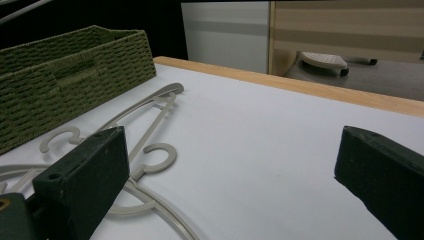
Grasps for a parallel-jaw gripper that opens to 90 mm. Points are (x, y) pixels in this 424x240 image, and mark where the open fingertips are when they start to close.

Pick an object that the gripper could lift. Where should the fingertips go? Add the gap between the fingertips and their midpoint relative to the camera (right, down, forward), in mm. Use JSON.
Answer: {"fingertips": [[34, 155], [86, 129]], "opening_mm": 88, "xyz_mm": [-270, 40, 389]}

